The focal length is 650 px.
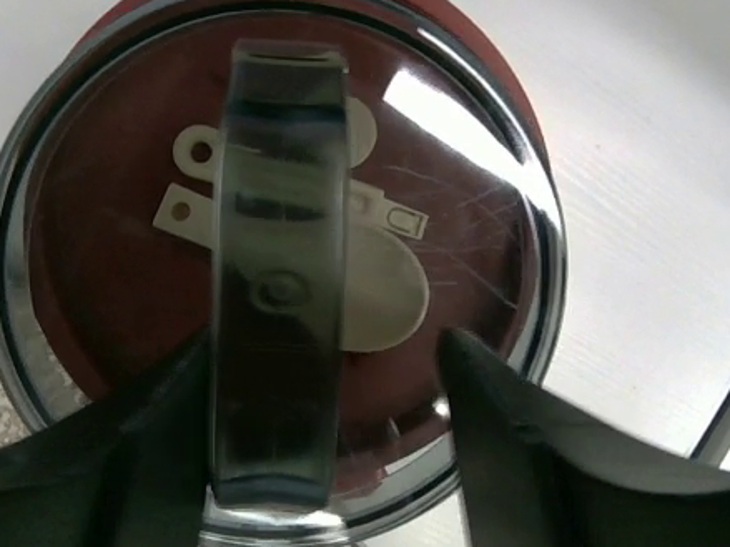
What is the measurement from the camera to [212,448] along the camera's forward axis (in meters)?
0.121

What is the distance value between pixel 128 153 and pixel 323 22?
2.42 inches

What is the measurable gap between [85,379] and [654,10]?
0.423 meters

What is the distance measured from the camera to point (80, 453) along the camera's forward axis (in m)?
0.075

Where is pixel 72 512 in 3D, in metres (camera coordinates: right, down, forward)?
(-0.030, 0.024, 0.065)

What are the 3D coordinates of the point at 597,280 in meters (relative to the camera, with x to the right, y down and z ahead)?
(0.156, 0.004, 0.438)

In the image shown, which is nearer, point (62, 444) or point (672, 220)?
point (62, 444)

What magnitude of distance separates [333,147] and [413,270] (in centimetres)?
6.7

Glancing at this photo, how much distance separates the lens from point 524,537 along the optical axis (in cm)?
9.0

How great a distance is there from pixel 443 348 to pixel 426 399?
1.01 inches

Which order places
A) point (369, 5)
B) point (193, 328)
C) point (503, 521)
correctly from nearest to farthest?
point (503, 521), point (369, 5), point (193, 328)

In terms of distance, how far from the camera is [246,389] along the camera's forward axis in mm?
119

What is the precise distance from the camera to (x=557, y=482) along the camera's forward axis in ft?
0.251

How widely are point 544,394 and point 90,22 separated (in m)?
0.376

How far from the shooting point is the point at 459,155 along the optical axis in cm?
17.2

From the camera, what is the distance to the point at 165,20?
15.5 centimetres

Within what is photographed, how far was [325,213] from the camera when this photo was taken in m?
0.115

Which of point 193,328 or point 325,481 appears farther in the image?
point 193,328

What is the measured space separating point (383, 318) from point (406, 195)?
0.112 ft

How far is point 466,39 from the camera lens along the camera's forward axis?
0.163m

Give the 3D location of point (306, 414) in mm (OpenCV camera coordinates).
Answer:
(-11, 26, 121)

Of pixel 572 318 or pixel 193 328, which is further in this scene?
pixel 572 318

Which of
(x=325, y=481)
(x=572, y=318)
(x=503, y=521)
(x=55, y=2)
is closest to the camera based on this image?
(x=503, y=521)
